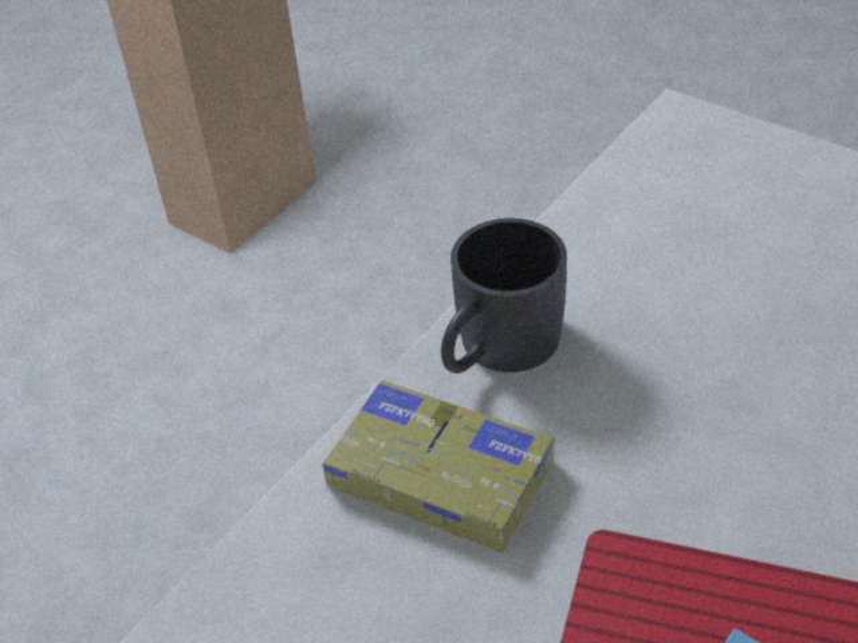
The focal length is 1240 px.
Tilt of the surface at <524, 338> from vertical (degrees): 3
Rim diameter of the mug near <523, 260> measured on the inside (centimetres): 7
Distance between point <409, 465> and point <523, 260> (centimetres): 20
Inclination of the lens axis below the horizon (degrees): 45
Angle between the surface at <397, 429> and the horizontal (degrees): 0
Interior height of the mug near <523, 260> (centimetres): 8
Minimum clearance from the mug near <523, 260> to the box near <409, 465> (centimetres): 2
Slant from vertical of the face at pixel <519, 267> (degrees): 3
